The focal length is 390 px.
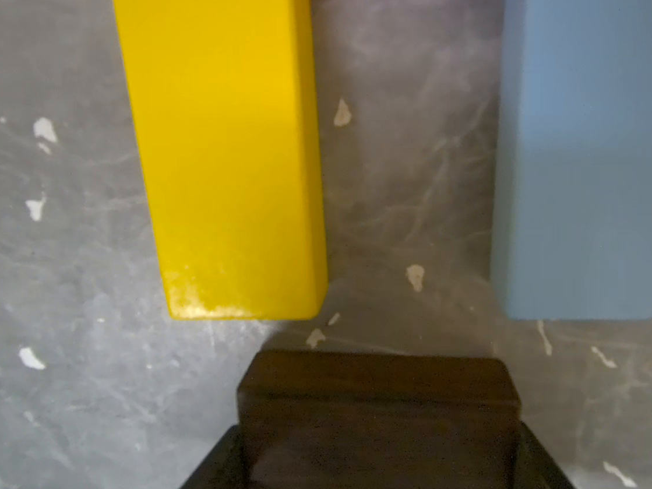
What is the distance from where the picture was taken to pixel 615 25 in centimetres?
5.6

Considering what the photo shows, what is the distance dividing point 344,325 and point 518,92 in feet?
0.20

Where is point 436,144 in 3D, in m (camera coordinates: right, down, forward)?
(0.023, -0.019, 0.079)

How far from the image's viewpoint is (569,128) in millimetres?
62

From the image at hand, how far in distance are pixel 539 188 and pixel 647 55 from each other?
0.083 ft

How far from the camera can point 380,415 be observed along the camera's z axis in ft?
0.27

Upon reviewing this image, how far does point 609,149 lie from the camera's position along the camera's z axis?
6.2 cm

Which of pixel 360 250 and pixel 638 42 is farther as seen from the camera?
pixel 360 250

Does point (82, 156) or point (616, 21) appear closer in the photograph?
point (616, 21)

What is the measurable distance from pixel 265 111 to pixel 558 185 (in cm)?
5.3

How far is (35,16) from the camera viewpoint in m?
0.08

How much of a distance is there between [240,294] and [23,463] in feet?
0.30

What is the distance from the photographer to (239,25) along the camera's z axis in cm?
6.5

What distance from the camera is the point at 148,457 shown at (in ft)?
0.38

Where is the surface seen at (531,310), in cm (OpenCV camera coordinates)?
(3.9, 1.2, 7.2)

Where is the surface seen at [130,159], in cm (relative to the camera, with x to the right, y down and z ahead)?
(-4.2, -1.8, 9.0)

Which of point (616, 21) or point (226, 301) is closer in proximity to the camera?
point (616, 21)

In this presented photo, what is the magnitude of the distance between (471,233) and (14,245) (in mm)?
105

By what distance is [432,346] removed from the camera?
0.306ft

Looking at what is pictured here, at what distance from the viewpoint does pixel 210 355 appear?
0.336 feet
